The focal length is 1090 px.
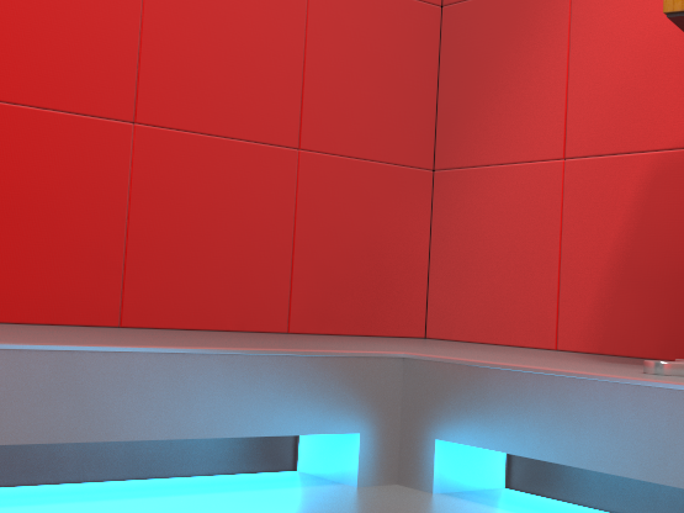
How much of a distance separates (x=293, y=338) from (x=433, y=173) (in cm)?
88

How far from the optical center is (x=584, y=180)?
282 centimetres

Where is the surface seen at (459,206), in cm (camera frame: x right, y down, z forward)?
(34, -15, 318)

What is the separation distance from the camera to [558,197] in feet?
9.46

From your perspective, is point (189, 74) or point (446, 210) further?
point (446, 210)

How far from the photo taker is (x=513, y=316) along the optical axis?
298cm

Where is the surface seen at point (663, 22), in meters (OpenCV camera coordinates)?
(0.78, -0.57, 2.66)

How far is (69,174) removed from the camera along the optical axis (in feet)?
8.37

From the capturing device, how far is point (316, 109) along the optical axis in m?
3.00

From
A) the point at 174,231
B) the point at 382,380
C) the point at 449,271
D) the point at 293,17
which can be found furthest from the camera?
the point at 449,271

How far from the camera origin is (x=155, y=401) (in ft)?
5.90

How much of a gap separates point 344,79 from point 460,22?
43 centimetres

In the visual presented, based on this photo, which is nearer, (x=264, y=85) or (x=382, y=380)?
(x=382, y=380)

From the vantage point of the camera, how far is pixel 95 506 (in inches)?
68.1

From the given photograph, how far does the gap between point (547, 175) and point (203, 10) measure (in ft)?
3.29

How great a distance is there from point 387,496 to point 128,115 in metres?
1.18

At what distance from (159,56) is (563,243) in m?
1.14

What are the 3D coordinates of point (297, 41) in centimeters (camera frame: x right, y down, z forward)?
(-12, -59, 296)

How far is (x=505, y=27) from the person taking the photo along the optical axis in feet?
10.1

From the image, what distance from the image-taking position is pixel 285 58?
294 centimetres

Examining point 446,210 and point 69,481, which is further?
point 446,210

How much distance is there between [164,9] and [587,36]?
1.09 m

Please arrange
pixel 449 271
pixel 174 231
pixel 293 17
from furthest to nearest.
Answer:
pixel 449 271 > pixel 293 17 > pixel 174 231
